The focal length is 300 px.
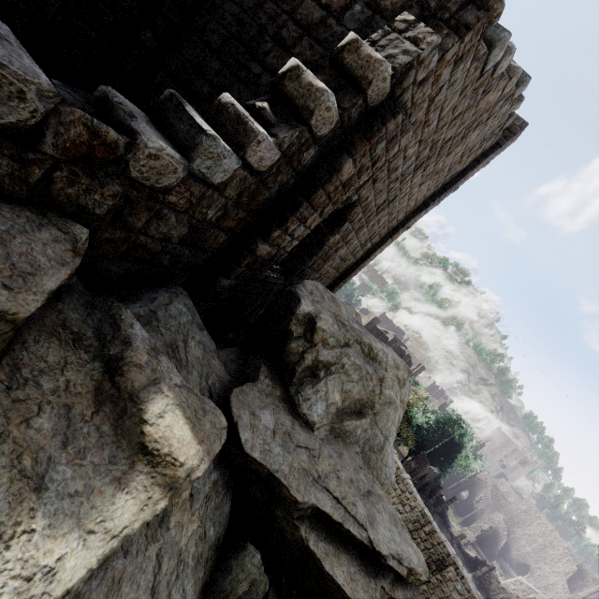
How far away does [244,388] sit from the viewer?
475cm

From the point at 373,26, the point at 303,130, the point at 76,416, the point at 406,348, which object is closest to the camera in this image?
the point at 76,416

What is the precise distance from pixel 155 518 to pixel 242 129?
4214mm

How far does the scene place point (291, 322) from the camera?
5.56 metres

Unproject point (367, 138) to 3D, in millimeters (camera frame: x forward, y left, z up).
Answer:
(4797, -1087, 2571)

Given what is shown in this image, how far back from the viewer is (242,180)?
13.2ft

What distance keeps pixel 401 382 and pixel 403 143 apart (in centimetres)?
659

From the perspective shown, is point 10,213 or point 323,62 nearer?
point 10,213

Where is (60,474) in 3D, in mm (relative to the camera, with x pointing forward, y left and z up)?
(1819, 1453, -1066)

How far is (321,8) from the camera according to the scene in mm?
5441

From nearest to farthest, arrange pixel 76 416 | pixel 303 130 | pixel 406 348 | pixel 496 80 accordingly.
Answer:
pixel 76 416, pixel 303 130, pixel 496 80, pixel 406 348

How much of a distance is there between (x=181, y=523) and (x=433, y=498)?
41.8 m

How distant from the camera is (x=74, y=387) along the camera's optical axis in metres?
2.19

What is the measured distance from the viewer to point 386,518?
6.11 m

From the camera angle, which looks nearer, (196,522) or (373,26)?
(196,522)

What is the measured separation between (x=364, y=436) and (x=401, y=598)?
286 cm

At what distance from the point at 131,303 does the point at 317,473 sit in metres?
3.90

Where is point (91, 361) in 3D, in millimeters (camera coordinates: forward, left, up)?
(2424, 1685, -504)

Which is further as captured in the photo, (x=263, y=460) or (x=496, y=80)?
(x=496, y=80)

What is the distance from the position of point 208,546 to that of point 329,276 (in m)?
10.6

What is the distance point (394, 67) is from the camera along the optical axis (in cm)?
432

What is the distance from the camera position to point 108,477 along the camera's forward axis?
6.66 ft

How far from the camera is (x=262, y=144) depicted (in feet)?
12.0
